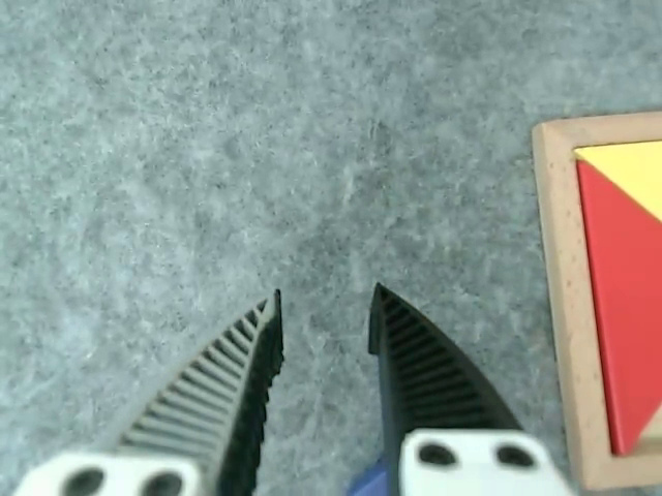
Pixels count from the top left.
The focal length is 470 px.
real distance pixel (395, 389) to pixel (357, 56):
115 mm
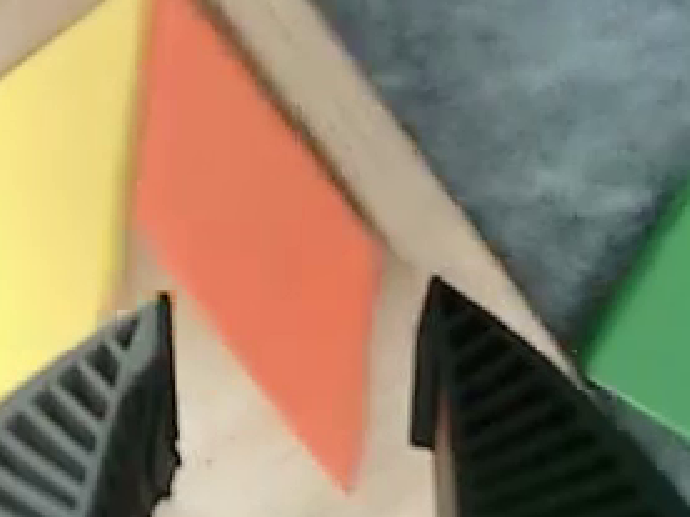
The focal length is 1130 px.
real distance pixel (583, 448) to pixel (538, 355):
14 mm
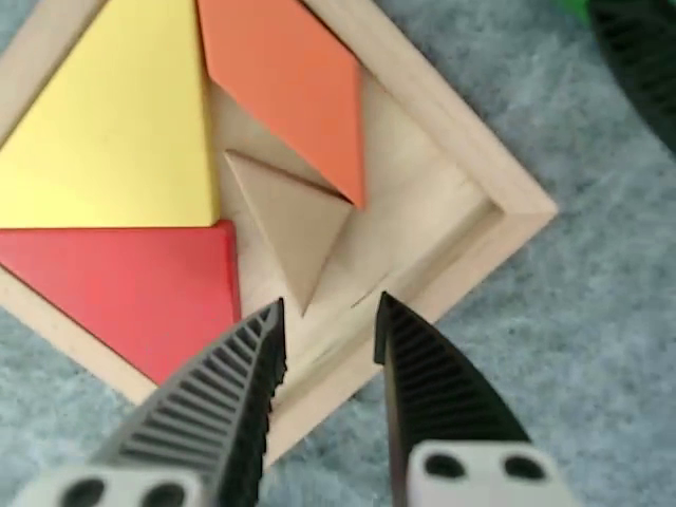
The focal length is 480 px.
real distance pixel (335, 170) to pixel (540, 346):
75 mm
